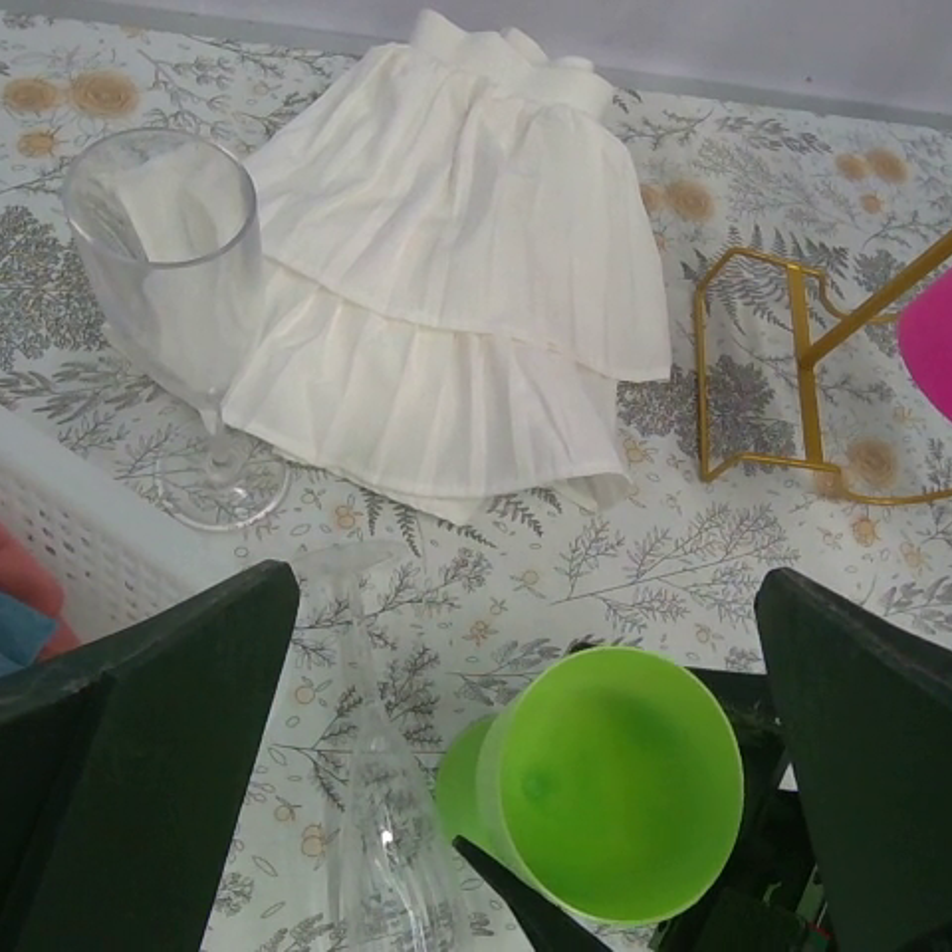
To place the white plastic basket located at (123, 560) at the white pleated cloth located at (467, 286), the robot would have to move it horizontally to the right in the image.
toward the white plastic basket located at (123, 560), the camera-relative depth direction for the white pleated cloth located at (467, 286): closer
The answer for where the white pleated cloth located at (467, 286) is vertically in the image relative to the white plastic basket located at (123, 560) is up.
